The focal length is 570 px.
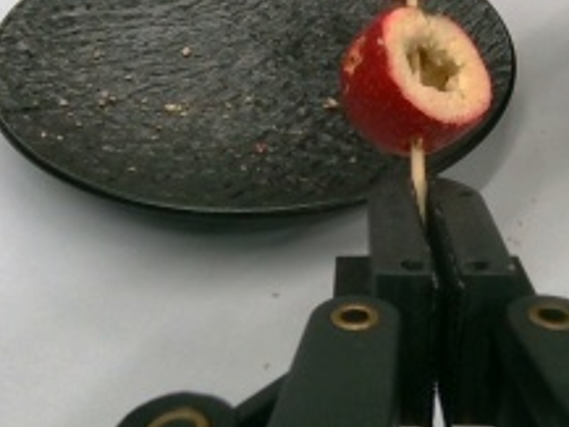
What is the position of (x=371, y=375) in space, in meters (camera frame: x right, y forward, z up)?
(0.009, 0.061, -0.017)

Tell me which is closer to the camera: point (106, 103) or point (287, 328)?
point (287, 328)

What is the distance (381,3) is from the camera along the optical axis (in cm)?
27.3

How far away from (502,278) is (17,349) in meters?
0.15

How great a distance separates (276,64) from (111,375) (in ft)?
0.46

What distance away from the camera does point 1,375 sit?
16.7 cm

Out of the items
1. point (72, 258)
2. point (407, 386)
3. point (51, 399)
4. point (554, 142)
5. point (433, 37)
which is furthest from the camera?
point (554, 142)

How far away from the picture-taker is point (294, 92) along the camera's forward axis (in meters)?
0.23

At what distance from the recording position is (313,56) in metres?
0.25

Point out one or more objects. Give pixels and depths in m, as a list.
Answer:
- plate [53, 116]: 0.208 m

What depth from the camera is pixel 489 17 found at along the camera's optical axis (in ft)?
0.80

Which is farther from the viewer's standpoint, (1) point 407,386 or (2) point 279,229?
(2) point 279,229

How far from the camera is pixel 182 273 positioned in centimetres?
18.6

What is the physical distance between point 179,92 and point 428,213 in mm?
155

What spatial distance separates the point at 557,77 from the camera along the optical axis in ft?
0.82

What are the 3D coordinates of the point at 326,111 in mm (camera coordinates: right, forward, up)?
(17, 222, 40)

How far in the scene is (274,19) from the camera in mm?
266

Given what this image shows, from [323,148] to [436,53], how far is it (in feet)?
0.34
